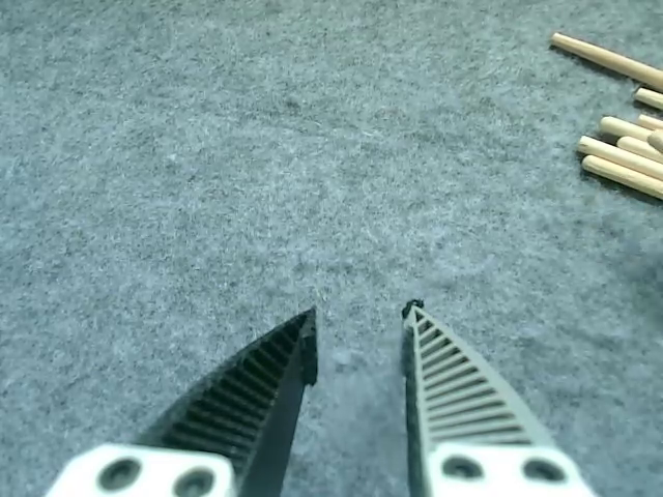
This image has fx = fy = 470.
- front-most of the spot at (186, 410), the spot at (509, 188): spot at (186, 410)
- farther object (the spot at (543, 439) | the spot at (309, 293)): spot at (309, 293)
- the spot at (291, 203) to the spot at (509, 188) dist (m): 0.085
